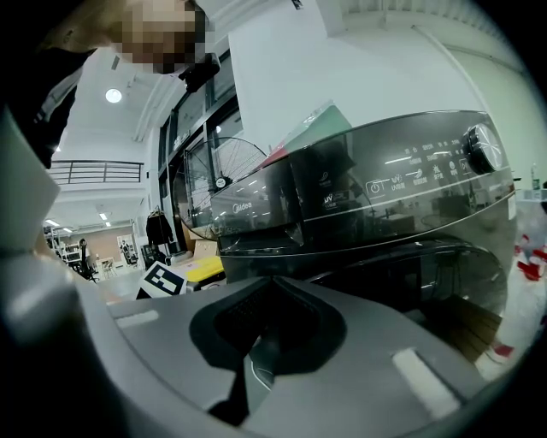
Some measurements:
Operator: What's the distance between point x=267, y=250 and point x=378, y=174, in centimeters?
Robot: 17.4 cm or so.
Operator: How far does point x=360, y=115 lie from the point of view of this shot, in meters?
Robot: Roughly 0.667 m.
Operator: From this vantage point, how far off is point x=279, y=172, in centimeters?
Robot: 17.1 cm, roughly.
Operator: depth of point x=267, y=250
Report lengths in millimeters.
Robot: 193 mm.
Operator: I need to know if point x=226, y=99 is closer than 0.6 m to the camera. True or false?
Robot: False
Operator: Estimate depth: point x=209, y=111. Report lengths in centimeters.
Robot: That's 168.1 cm.
